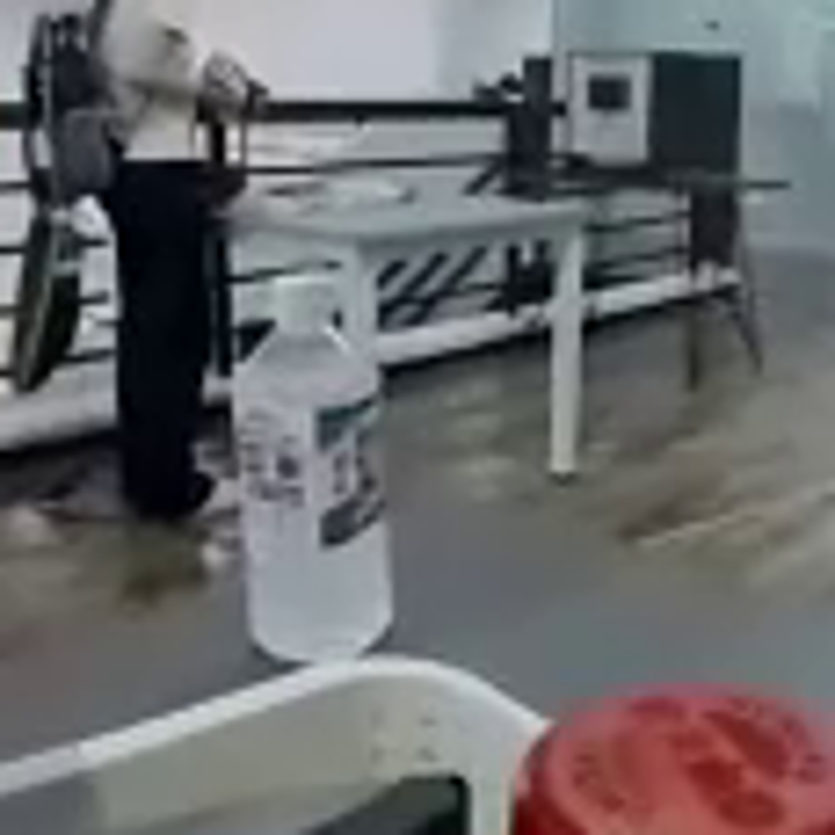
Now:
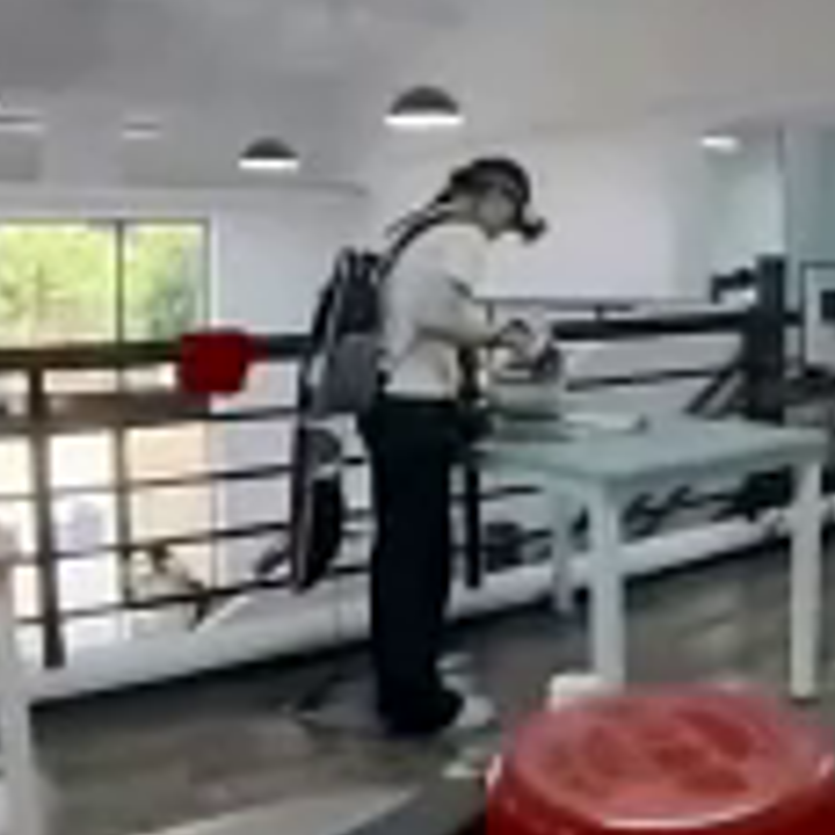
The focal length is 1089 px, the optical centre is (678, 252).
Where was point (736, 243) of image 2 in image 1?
[501, 48]
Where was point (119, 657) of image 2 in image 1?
out of view
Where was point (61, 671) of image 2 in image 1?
out of view
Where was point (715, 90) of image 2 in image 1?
out of view
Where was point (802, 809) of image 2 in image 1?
on the gripper
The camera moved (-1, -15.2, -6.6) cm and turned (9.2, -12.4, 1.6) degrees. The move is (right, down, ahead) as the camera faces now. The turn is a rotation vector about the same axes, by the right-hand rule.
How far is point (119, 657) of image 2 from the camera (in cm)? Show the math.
In image 1: out of view, so can't triangulate
Estimated depth ≈ 287.2 cm
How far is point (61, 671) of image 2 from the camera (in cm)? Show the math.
In image 1: out of view, so can't triangulate
Estimated depth ≈ 271.3 cm
